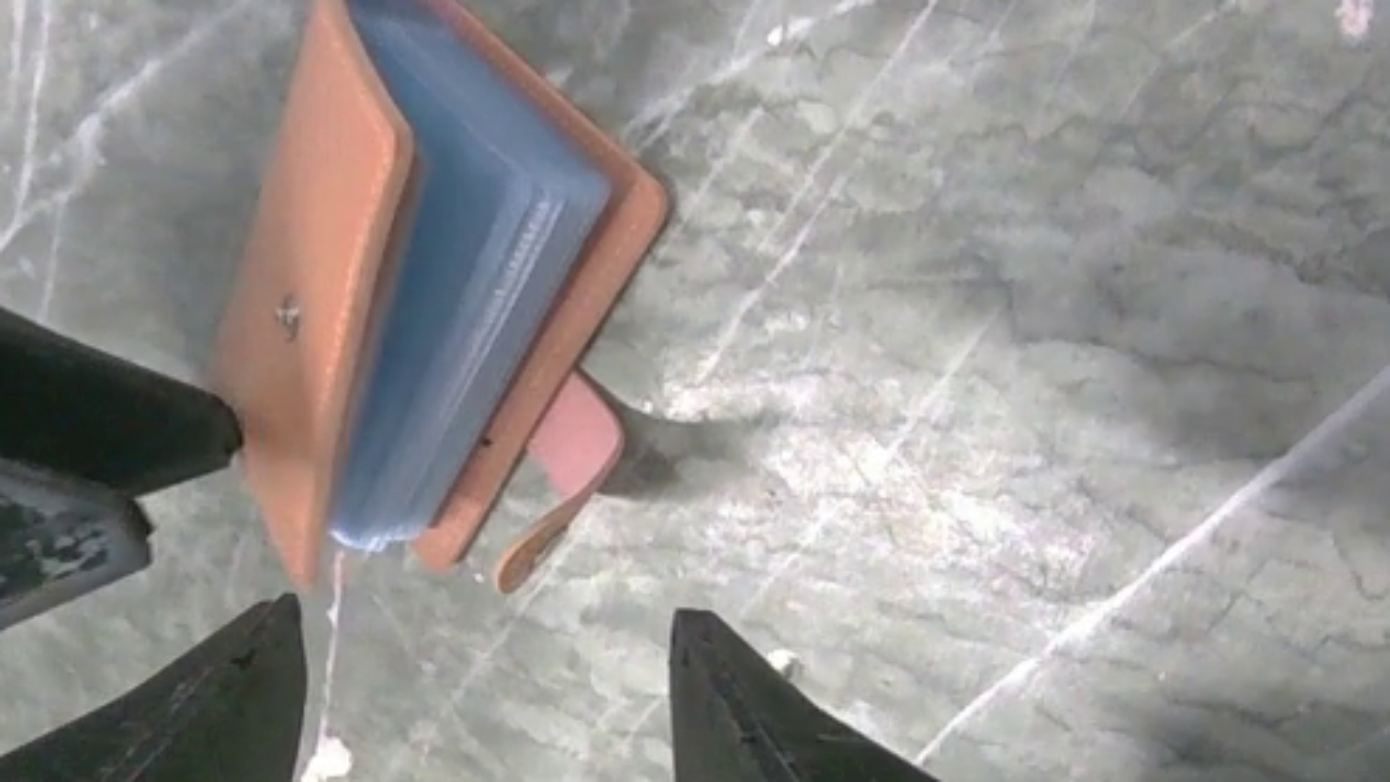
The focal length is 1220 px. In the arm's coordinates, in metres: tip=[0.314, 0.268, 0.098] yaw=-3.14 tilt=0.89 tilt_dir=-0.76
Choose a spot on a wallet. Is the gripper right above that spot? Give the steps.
Wallet: at (460, 215)
Spot straight below the gripper: (828, 473)
Error right in the picture ≈ -0.061 m
Error up in the picture ≈ 0.042 m
Picture right, in the arm's axes = (cos(yaw), sin(yaw)) = (cos(-3.14), sin(-3.14)) = (-1.000, -0.002)
Picture up, in the arm's axes = (-sin(yaw), cos(yaw)) = (0.002, -1.000)
Move = error right · picture right + error up · picture up = -0.061 · (-1.000, -0.002) + 0.042 · (0.002, -1.000) = (0.061, -0.042) m
New position = tip + move = (0.314, 0.268) + (0.061, -0.042) = (0.375, 0.226) m
Distance to move = √(0.061² + (-0.042)²) = 0.074 m
Lined up (within 0.02 m)? 0.074 ≥ 0.02, so no
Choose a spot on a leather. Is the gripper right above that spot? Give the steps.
Leather: at (336, 184)
Spot straight below the gripper: (828, 473)
Error right in the picture ≈ -0.073 m
Error up in the picture ≈ 0.048 m
Picture right, in the arm's axes = (cos(yaw), sin(yaw)) = (cos(-3.14), sin(-3.14)) = (-1.000, -0.002)
Picture up, in the arm's axes = (-sin(yaw), cos(yaw)) = (0.002, -1.000)
Move = error right · picture right + error up · picture up = -0.073 · (-1.000, -0.002) + 0.048 · (0.002, -1.000) = (0.073, -0.048) m
New position = tip + move = (0.314, 0.268) + (0.073, -0.048) = (0.387, 0.220) m
Distance to move = √(0.073² + (-0.048)²) = 0.087 m
Lined up (within 0.02 m)? 0.087 ≥ 0.02, so no
